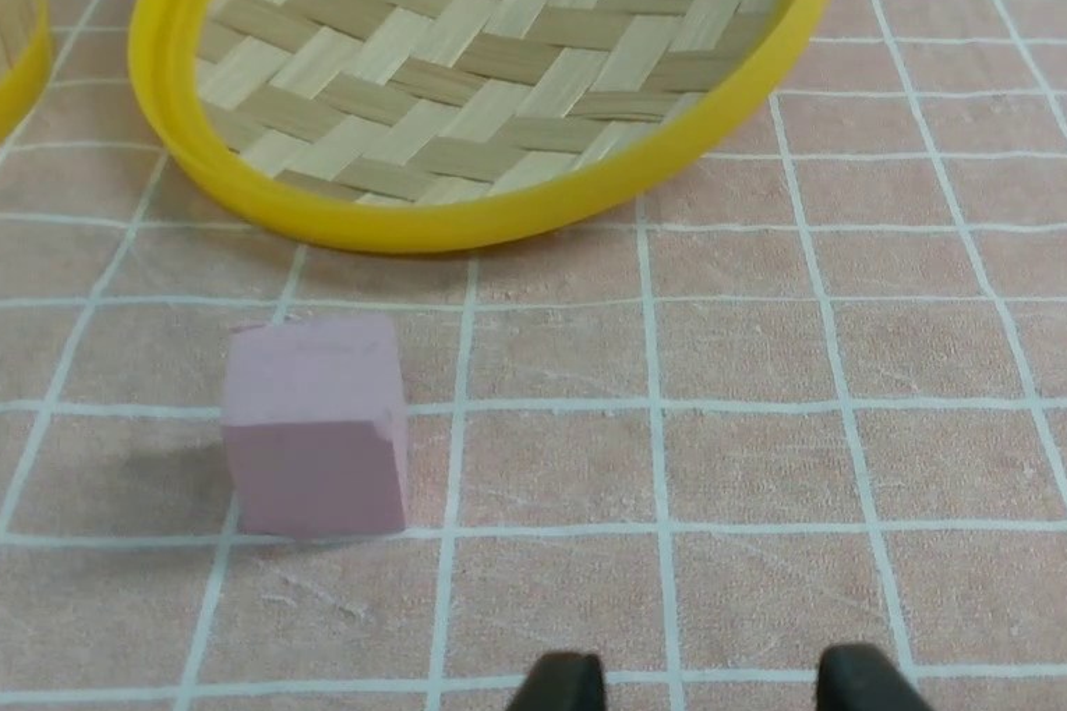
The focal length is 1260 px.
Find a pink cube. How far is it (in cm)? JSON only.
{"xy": [311, 395], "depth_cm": 26.4}
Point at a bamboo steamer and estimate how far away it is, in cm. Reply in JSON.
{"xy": [435, 63], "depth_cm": 40.6}
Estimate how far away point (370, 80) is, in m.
0.404
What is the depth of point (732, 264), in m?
0.356
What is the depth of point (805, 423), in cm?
31.1
